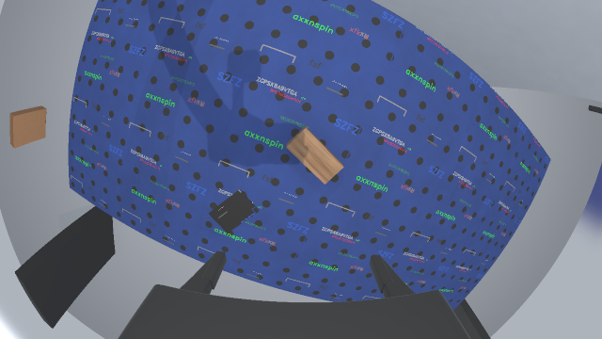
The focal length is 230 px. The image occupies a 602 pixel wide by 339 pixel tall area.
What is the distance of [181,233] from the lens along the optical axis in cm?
42.1

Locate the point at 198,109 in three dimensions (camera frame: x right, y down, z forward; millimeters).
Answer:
(-168, -99, 345)

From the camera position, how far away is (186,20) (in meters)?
0.294

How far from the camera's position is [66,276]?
788 millimetres

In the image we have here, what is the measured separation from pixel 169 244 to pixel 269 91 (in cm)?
38.4

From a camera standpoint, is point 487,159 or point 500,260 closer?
point 487,159

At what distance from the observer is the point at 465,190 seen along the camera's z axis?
1.322 ft

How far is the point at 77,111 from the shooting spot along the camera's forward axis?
32.8 centimetres

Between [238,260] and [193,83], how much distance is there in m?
0.353

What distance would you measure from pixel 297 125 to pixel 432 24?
65.1 centimetres

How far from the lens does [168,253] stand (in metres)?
1.421

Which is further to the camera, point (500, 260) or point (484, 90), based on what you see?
point (500, 260)

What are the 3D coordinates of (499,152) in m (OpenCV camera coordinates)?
(0.444, -0.039, 0.377)

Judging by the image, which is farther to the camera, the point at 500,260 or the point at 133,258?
the point at 500,260

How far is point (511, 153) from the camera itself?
378 millimetres

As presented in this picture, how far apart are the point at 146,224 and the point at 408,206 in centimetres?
55.2

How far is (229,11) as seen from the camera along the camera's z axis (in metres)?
0.295
